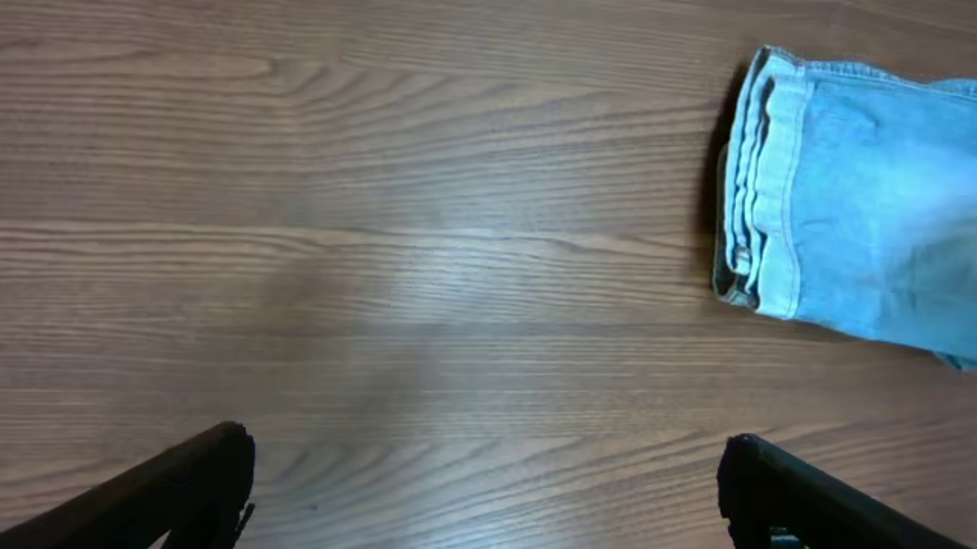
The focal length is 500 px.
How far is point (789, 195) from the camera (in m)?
0.395
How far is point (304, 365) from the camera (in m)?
0.362
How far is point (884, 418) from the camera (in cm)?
45.6
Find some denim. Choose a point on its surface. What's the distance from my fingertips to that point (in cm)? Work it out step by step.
Where the fingertips would meet: at (486, 451), depth ≈ 9.5 cm
Denim: at (846, 249), depth ≈ 40.9 cm
Ahead = object depth − fingertip depth = 40.9 − 9.5 = 31.4 cm
Right of the fingertips ≈ 29.7 cm
Down from the fingertips ≈ -5.6 cm
Total distance = √(ahead² + right² + down²) = √(31.4² + 29.7² + (-5.6)²) = 43.6 cm
